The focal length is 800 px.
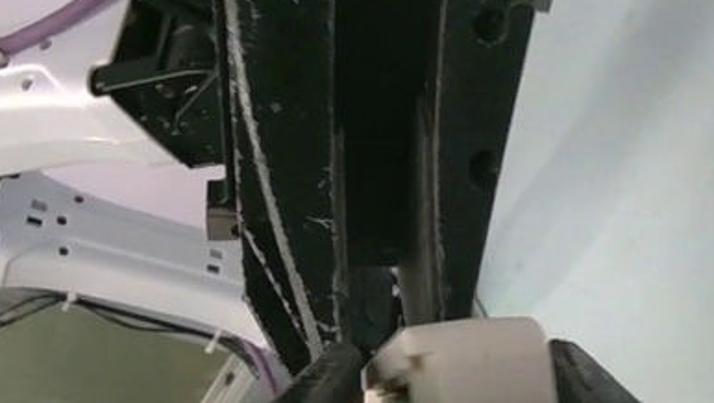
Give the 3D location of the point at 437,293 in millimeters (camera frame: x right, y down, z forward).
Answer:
(19, 21, 184)

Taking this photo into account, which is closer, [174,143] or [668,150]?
[174,143]

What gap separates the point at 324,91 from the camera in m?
0.177

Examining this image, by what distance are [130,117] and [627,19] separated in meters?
0.414

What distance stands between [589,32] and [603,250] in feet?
0.645

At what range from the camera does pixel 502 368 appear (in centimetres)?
10.9

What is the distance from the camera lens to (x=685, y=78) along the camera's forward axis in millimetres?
519

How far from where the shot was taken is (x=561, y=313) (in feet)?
1.776

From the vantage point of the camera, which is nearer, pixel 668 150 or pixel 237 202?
pixel 237 202

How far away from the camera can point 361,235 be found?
221 mm

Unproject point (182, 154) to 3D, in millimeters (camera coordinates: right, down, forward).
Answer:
(-68, -18, 329)

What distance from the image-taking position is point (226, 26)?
0.178 meters

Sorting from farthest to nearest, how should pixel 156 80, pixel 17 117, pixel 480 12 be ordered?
pixel 17 117 → pixel 156 80 → pixel 480 12

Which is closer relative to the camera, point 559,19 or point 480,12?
point 480,12

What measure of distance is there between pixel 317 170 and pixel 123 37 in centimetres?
17.5

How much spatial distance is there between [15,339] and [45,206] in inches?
27.94

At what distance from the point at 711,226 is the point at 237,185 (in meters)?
0.347

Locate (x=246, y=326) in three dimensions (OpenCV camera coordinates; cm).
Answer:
(-6.8, 8.0, 51.5)

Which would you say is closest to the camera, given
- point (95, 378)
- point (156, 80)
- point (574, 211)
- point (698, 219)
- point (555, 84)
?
point (156, 80)

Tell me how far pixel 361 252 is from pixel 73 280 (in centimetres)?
30.1

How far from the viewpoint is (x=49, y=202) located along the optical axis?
1.561 ft

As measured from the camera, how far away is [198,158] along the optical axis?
12.87 inches

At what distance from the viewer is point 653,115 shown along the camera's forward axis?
534mm
